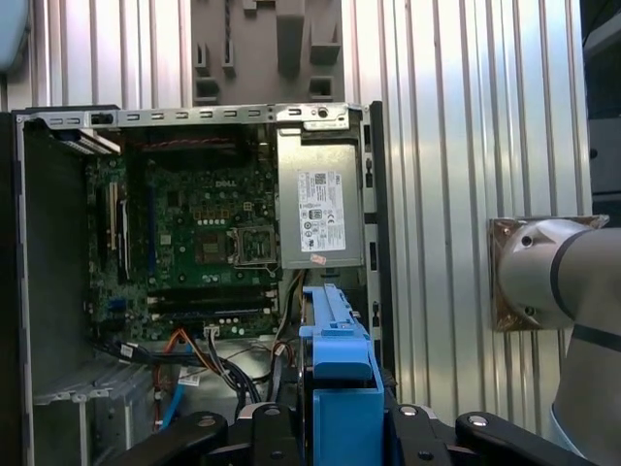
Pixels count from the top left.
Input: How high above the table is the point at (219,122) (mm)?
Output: about 173 millimeters
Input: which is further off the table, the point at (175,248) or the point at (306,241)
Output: the point at (306,241)
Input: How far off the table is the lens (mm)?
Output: about 530 millimeters
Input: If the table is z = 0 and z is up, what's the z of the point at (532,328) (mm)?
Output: about 16 millimeters
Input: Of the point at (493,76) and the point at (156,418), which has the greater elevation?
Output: the point at (156,418)
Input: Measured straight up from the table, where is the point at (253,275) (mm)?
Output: about 19 millimeters
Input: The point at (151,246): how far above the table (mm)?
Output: about 26 millimeters
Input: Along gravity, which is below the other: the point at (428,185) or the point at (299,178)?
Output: the point at (428,185)
